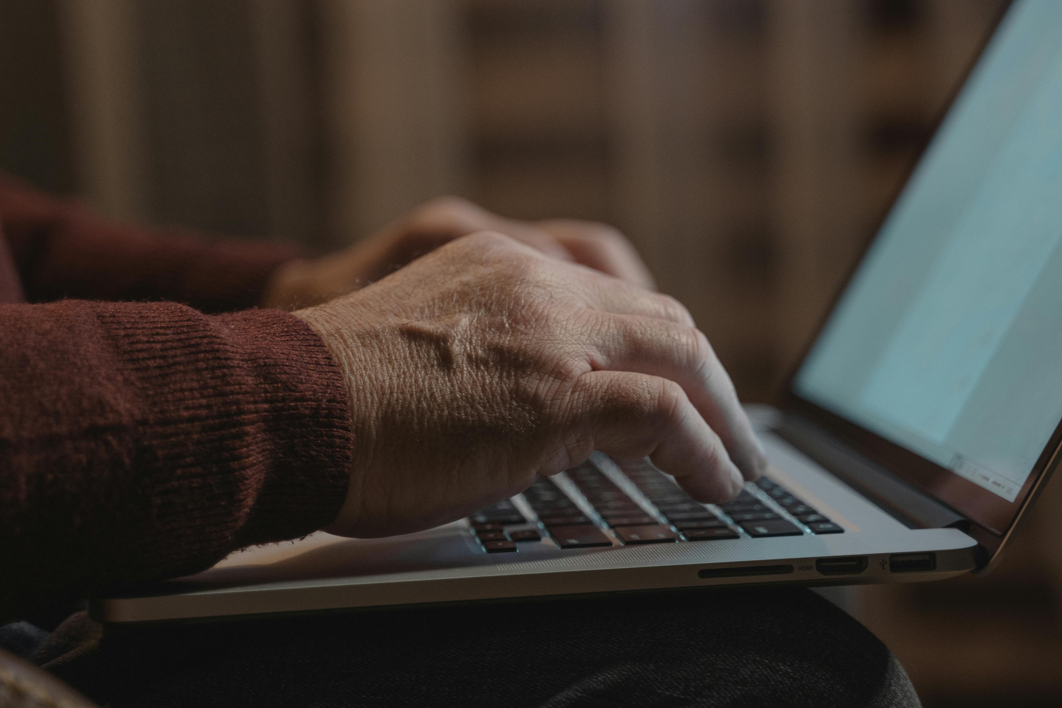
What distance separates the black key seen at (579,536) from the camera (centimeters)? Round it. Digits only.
29
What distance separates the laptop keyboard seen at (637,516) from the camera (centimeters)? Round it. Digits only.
31
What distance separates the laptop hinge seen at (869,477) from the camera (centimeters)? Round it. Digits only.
36
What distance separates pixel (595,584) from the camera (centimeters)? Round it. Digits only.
26
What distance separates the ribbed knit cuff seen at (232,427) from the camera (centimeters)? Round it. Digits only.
26
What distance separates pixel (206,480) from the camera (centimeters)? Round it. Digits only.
26
